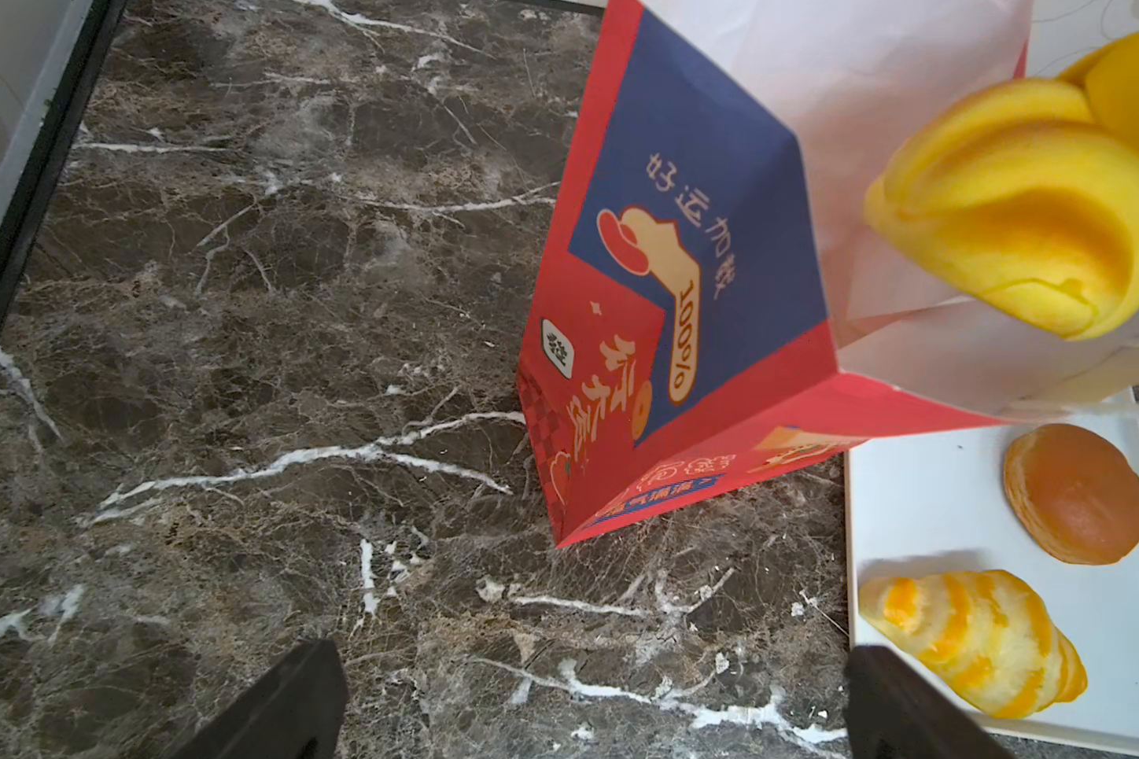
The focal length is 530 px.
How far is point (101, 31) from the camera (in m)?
0.405
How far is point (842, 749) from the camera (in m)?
0.329
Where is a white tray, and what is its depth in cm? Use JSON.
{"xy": [931, 518], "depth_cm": 39.1}
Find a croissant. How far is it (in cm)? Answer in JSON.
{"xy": [973, 623], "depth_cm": 32.7}
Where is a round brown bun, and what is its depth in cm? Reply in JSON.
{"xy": [1073, 485], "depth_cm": 37.4}
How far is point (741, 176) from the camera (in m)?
0.100
